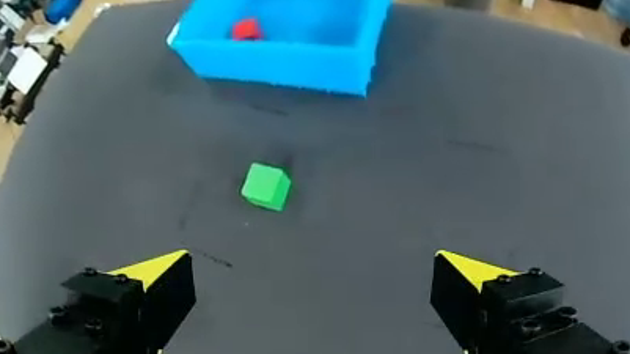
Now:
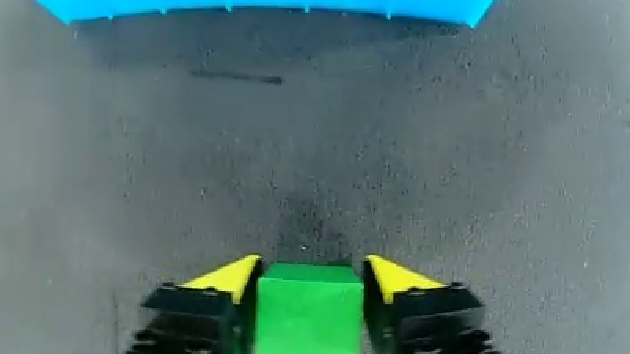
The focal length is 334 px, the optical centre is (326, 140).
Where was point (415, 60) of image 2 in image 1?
[336, 109]
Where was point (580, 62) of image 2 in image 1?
[427, 110]
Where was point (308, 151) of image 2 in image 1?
[289, 138]
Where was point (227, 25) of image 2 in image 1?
[270, 90]
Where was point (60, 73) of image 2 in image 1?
[194, 98]
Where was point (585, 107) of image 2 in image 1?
[422, 131]
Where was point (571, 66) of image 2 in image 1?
[419, 112]
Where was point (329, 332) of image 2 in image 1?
[273, 184]
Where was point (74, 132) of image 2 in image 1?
[199, 123]
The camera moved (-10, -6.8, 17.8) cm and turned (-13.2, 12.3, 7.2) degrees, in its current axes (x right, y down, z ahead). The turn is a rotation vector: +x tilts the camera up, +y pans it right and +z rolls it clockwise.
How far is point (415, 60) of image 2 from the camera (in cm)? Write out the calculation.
Match in image 1: (336, 109)
Lens distortion: small
Corrected for the turn = (336, 109) rotated by (13.2, -12.3, -7.2) degrees = (253, 30)
Disparity in x = 253 - 415 = -162 px
Pixels from centre = 253 - 326 = -73 px
Depth = (focal length * move right - pixels from centre * move ahead) / disparity = (334 * (-10) - (-73) * 17.8) / (-162) = (-3340 - (-1299.4)) / (-162) = -2040.6 / (-162) = 12.6 cm
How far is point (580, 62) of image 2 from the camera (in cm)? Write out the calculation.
Match in image 1: (427, 110)
Lens distortion: too large to triangulate
Depth by eye ≈ 12.1 cm
